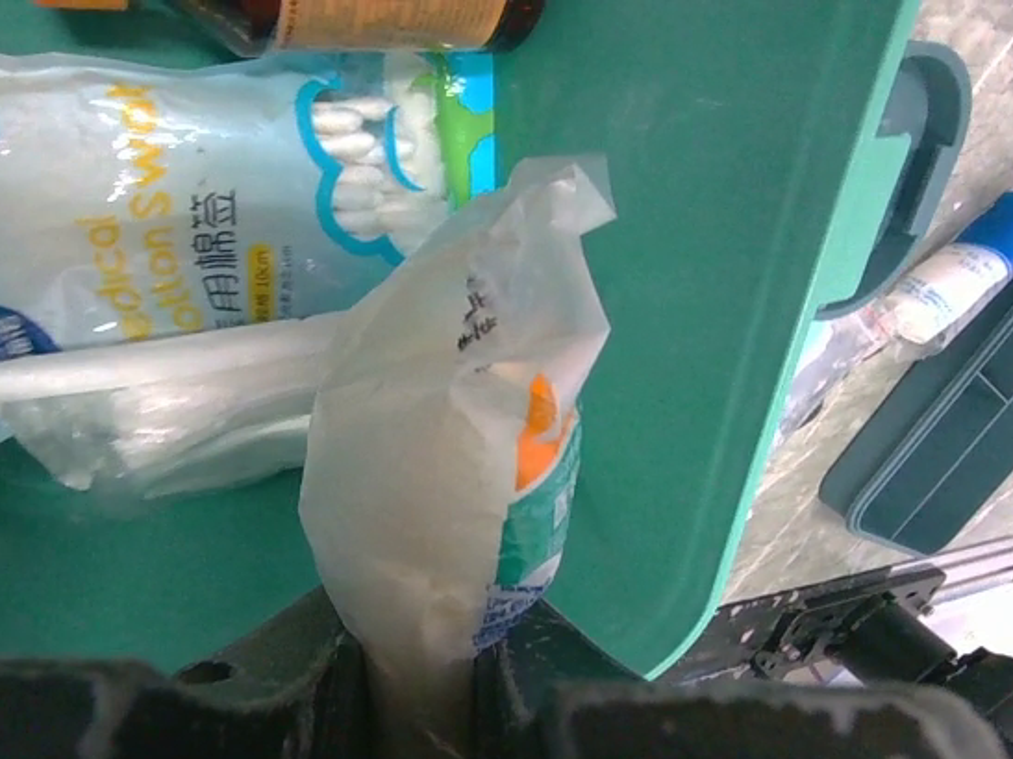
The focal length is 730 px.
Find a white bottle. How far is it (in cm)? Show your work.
Location: (999, 241)
Endpoints: (954, 241), (995, 291)
Apparent size = sqrt((995 - 954)^2 + (291 - 241)^2) = 65 px
Real size: about 3.0 cm
Depth = focal length * real size / apparent size = 730 * 3.0 / 65 = 33.7 cm
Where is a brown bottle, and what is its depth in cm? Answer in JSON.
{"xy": [254, 26], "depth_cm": 13.3}
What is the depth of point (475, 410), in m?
0.080
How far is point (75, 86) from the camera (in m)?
0.136
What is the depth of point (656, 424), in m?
0.161
